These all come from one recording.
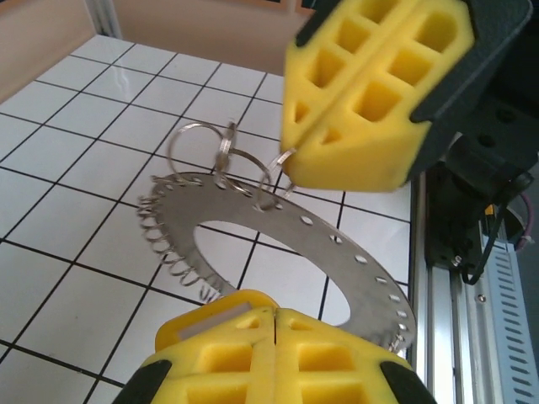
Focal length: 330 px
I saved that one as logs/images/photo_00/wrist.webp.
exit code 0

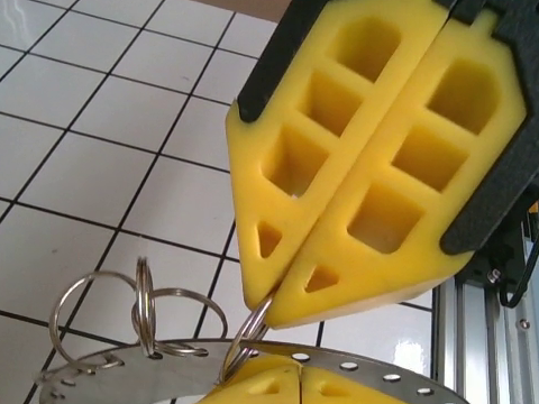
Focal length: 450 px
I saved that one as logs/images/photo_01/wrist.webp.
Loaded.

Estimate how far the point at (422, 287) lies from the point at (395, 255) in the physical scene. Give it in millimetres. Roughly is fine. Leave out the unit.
10

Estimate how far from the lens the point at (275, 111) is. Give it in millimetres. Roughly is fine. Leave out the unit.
81

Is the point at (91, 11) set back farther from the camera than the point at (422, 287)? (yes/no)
yes

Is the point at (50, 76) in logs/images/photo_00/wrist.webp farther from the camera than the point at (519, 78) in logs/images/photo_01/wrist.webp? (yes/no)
yes

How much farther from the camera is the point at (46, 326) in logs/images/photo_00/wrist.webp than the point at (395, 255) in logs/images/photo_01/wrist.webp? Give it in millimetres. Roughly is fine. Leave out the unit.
279

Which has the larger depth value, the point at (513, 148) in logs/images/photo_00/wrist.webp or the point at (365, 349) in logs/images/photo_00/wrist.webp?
point at (513, 148) in logs/images/photo_00/wrist.webp

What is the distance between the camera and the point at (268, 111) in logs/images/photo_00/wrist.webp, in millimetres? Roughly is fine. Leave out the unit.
607

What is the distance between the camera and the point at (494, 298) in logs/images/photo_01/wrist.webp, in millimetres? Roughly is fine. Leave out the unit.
412

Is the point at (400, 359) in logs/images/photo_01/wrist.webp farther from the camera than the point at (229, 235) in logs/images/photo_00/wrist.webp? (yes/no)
no

